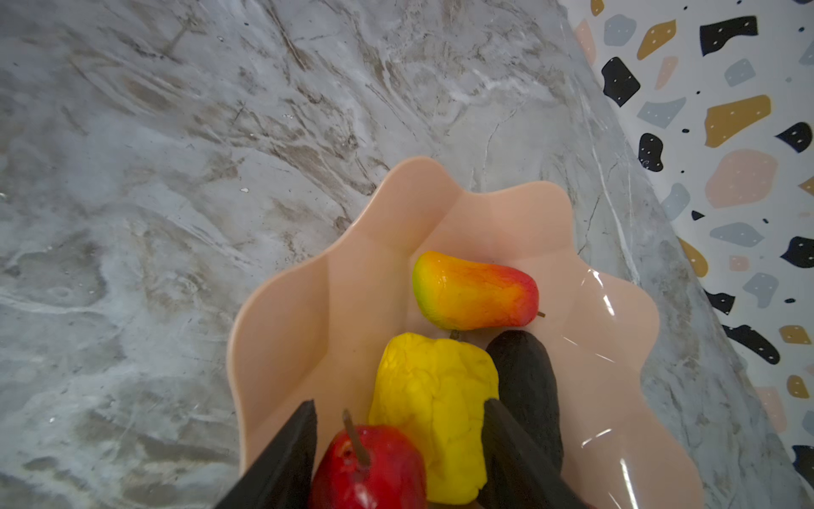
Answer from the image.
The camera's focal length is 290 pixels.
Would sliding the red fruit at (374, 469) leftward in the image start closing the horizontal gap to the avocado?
No

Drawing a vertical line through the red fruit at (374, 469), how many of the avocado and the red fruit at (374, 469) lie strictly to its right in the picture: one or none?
One

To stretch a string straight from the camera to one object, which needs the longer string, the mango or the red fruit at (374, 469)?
The mango

